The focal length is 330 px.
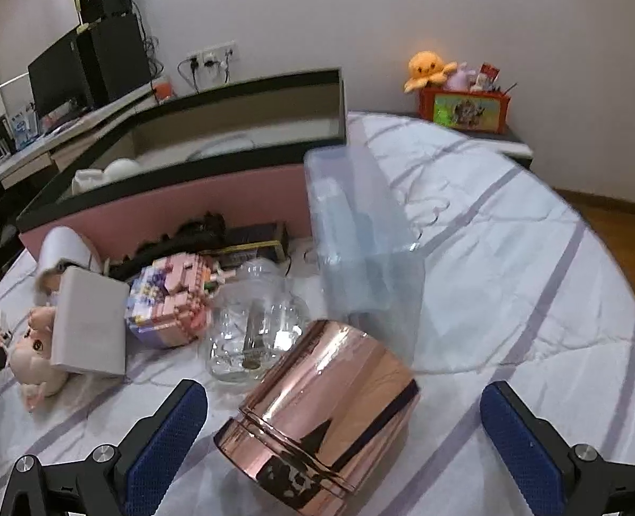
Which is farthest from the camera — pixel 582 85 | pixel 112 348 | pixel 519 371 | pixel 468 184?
pixel 582 85

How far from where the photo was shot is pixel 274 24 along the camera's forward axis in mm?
1081

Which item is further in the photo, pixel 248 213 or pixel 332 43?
pixel 332 43

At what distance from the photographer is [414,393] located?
0.090 m

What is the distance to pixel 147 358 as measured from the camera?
14.4 centimetres

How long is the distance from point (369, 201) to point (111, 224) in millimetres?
174

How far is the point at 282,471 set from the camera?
7.0 cm

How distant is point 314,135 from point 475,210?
0.184 metres

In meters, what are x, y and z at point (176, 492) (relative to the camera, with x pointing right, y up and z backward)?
(-0.057, -0.087, -0.093)

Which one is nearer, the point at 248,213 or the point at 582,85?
the point at 248,213

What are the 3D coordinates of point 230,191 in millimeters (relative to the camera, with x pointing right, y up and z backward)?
(-48, 37, -175)

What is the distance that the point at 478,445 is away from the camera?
0.301 ft

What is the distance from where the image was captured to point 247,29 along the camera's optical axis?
3.622ft

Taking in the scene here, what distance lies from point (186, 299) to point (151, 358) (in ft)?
0.122

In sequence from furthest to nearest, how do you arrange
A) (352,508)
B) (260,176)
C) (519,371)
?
(260,176) → (519,371) → (352,508)

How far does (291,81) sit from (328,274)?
0.322m

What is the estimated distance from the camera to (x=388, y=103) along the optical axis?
125.7cm

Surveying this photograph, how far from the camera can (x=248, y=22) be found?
108.1 centimetres

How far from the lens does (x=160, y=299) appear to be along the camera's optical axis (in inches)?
5.84

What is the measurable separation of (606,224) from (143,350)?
1.903 m

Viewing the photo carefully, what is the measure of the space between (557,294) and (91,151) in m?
0.433

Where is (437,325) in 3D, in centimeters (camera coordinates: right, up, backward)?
(5.2, -2.9, -13.4)

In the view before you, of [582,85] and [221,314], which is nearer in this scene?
[221,314]
